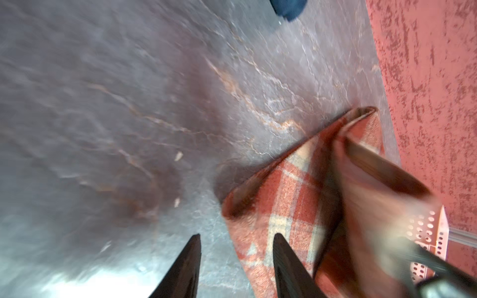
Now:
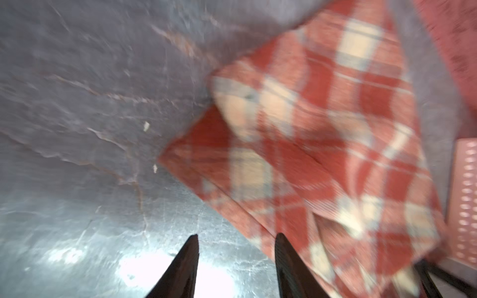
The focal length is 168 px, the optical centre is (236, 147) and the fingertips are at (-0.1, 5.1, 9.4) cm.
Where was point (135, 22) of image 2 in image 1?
[191, 50]
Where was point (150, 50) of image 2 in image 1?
[199, 81]
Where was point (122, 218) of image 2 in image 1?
[132, 256]
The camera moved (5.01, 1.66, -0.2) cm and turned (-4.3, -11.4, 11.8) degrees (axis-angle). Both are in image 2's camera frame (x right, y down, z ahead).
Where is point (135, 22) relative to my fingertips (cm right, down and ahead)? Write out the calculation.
Match in image 1: (191, 50)
Lens distortion: small
Without the rotation = (191, 50) rotated by (4.3, 11.4, -11.8) degrees = (204, 45)
Disparity in x = 204 - 135 = 69 px
Pixels from centre = 204 - 236 = -32 px
Depth = (focal length * move right - pixels from centre * move ahead) / disparity = (168 * 5.01 - (-32) * (-0.2)) / 69 = (841.68 - 6.4) / 69 = 835.28 / 69 = 12.1 cm
Right of the camera ≈ -7.4 cm
Down from the camera ≈ -8.5 cm
From the fingertips = (right, down, depth) - fingertips = (-7.4, -8.5, 12.1) - (-0.1, 5.1, 9.4) = (-7.3, -13.6, 2.7) cm
Between the fingers? no
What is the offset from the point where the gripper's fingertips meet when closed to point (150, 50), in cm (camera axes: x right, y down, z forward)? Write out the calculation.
Match in image 1: (199, 81)
Lens distortion: small
Without the rotation = (199, 81) rotated by (4.3, 11.4, -11.8) degrees = (218, 74)
Disparity in x = 218 - 150 = 68 px
Pixels from centre = 218 - 236 = -18 px
Depth = (focal length * move right - pixels from centre * move ahead) / disparity = (168 * 5.01 - (-18) * (-0.2)) / 68 = (841.68 - 3.6) / 68 = 838.08 / 68 = 12.3 cm
Right of the camera ≈ -6.3 cm
Down from the camera ≈ -6.7 cm
From the fingertips = (right, down, depth) - fingertips = (-6.3, -6.7, 12.3) - (-0.1, 5.1, 9.4) = (-6.2, -11.8, 2.9) cm
Between the fingers? no
